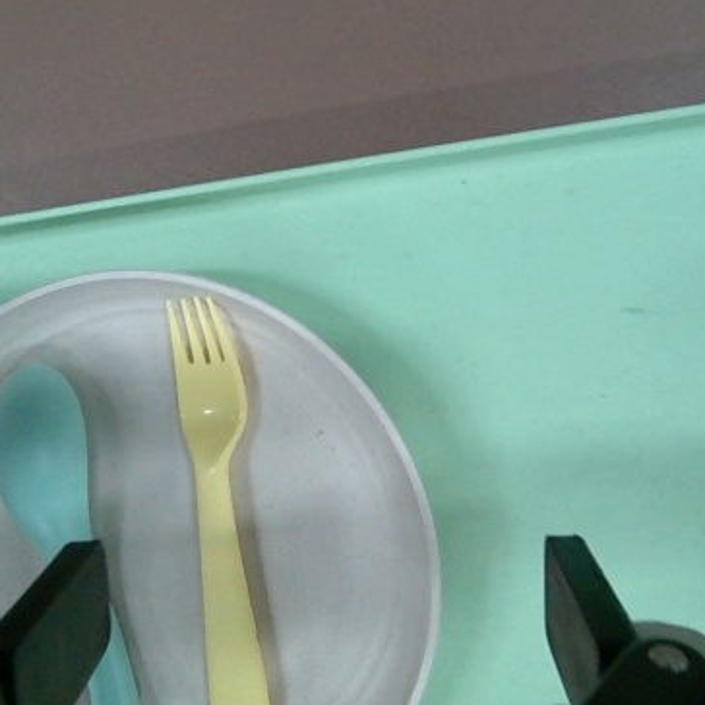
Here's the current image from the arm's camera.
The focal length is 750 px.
- A curtain drawn sideways across the camera's view hides the spoon @ (37,436) sooner than the fork @ (206,365). Was it drawn from the right or left?
A: right
B: left
- B
- If the image were flipped vertically, which would be further left, the fork @ (206,365) or the spoon @ (37,436)?
A: the fork
B: the spoon
- B
